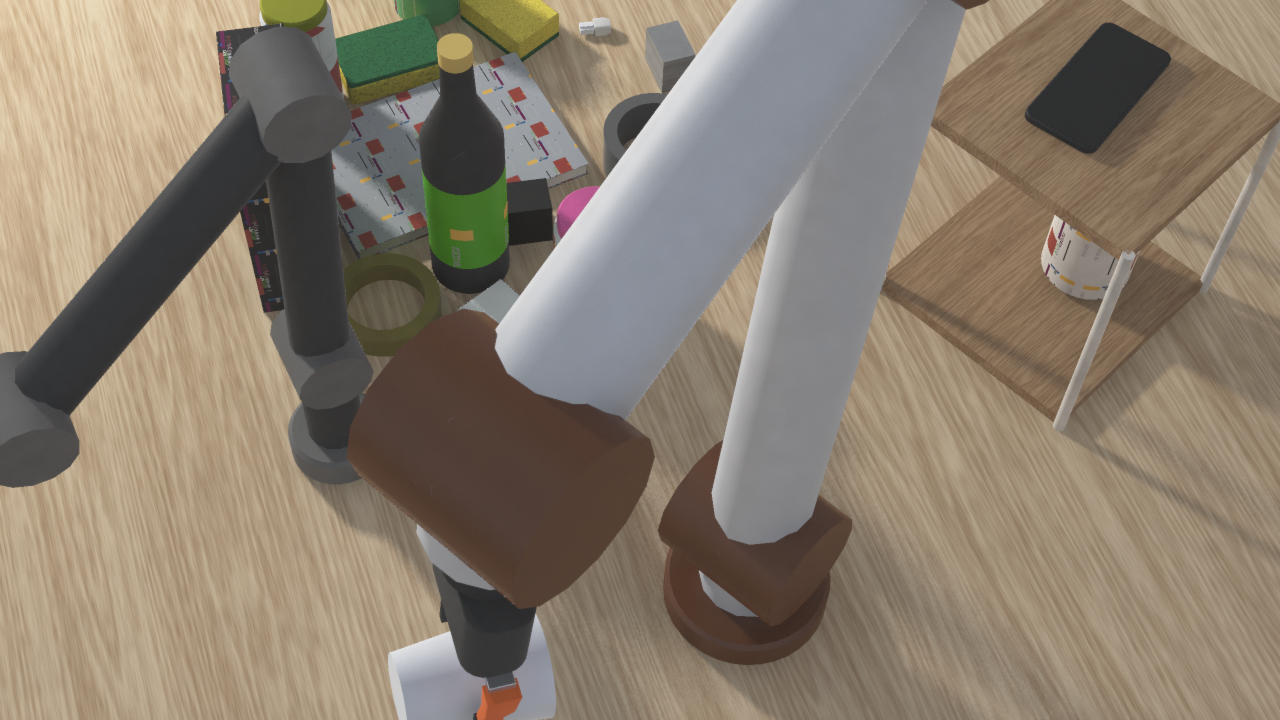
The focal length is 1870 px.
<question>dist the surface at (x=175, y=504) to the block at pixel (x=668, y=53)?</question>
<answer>2.2 feet</answer>
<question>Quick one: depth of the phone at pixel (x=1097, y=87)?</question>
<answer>5.3 feet</answer>
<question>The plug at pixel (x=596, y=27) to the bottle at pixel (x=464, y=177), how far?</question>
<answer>1.3 feet</answer>
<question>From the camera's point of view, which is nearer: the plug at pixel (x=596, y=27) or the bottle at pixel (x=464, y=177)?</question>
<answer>The bottle</answer>
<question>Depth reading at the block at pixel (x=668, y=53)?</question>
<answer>6.3 feet</answer>
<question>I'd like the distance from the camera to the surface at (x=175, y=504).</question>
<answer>5.4 feet</answer>
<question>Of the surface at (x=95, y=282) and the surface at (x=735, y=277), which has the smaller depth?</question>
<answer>The surface at (x=95, y=282)</answer>
